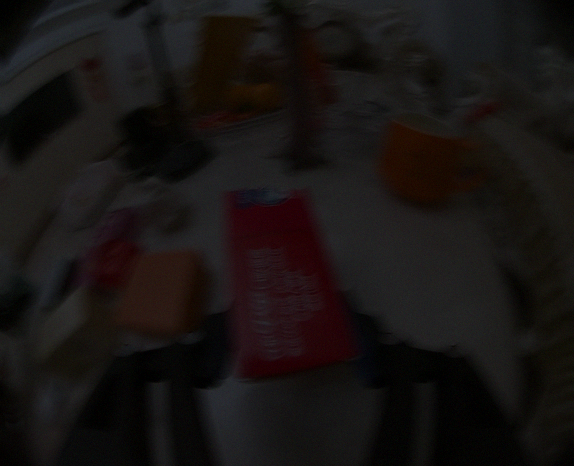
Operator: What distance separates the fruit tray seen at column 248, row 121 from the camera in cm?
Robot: Approximately 36.1 cm.
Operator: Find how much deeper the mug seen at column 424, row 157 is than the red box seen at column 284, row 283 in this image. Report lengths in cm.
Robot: Approximately 6.9 cm.
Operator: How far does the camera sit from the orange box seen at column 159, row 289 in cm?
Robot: Approximately 14.3 cm.
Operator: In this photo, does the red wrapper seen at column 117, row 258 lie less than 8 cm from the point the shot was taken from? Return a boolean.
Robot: False
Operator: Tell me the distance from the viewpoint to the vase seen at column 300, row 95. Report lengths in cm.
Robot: Approximately 21.8 cm.
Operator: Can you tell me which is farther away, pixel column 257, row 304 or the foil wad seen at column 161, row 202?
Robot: The foil wad seen at column 161, row 202.
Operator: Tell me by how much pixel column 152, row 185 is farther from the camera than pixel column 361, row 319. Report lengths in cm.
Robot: Approximately 11.8 cm.
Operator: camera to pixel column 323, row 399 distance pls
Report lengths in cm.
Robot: Approximately 10.6 cm.
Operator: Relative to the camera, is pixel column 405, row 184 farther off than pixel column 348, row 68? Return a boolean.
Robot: False
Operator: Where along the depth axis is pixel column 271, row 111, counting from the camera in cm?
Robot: Approximately 40.1 cm.
